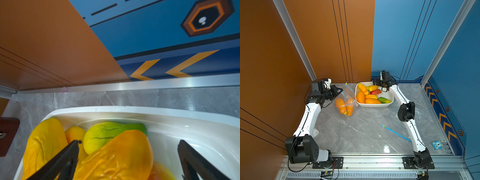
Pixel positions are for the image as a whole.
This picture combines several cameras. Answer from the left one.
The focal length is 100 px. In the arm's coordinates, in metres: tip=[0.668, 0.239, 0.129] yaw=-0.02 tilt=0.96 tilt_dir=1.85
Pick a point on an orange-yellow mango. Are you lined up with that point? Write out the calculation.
Orange-yellow mango: at (119, 157)
Spot straight below the gripper: (137, 144)
Offset right in the image ~ -0.016 m
Offset up in the image ~ -0.012 m
Image right, in the arm's axes = (cos(yaw), sin(yaw)) = (cos(-0.02), sin(-0.02)) = (1.000, -0.020)
Image up, in the arm's axes = (-sin(yaw), cos(yaw)) = (0.020, 1.000)
Move = offset right * image right + offset up * image up = -0.016 * (1.000, -0.020) + (-0.012) * (0.020, 1.000) = (-0.016, -0.012) m
New position = tip + move = (0.668, 0.239) + (-0.016, -0.012) = (0.652, 0.227) m
Length of the move = sqrt((-0.016)**2 + (-0.012)**2) = 0.02000 m
Lined up (within 0.02 m)? 0.02000 >= 0.02, so no
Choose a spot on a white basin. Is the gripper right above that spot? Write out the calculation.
White basin: at (143, 109)
Spot straight below the gripper: (137, 144)
Offset right in the image ~ 0.008 m
Offset up in the image ~ 0.037 m
Image right, in the arm's axes = (cos(yaw), sin(yaw)) = (cos(-0.02), sin(-0.02)) = (1.000, -0.020)
Image up, in the arm's axes = (-sin(yaw), cos(yaw)) = (0.020, 1.000)
Move = offset right * image right + offset up * image up = 0.008 * (1.000, -0.020) + 0.037 * (0.020, 1.000) = (0.009, 0.037) m
New position = tip + move = (0.668, 0.239) + (0.009, 0.037) = (0.677, 0.276) m
Length of the move = sqrt(0.009**2 + 0.037**2) = 0.038 m
Lined up (within 0.02 m)? 0.038 >= 0.02, so no
